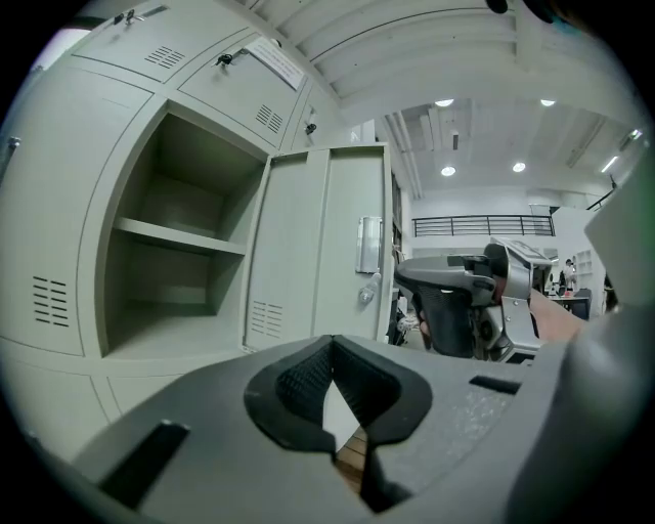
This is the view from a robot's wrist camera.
<question>Is the spot at 424,193 further away from the camera than the spot at 257,147? Reply YES or NO.</question>
<answer>YES</answer>
<question>Depth reading at the spot at 400,207?</question>
<answer>5367 mm</answer>
<question>What's the camera depth reading for the spot at 431,197?</question>
<answer>5415 mm</answer>
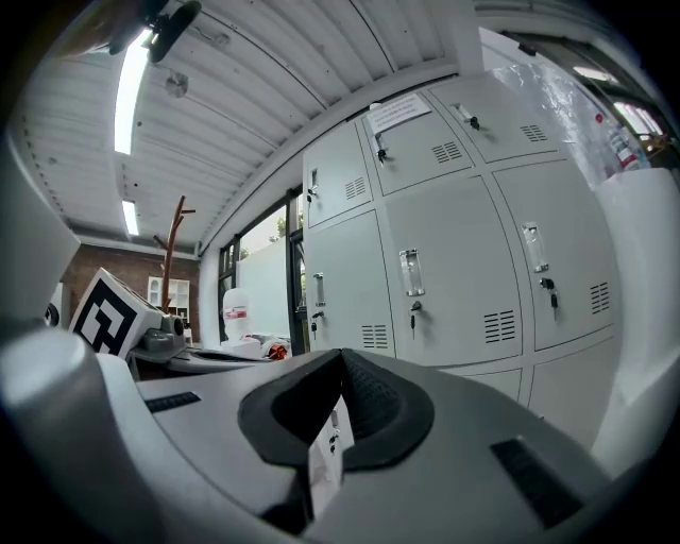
<question>Is the spot at 361,289 further away from the camera than the spot at 290,241? Reply YES or NO.</question>
<answer>NO</answer>
<question>Depth reading at the spot at 383,226?</question>
<answer>416 mm</answer>
<question>What's the camera depth reading for the spot at 303,129?</question>
<answer>1316 mm</answer>
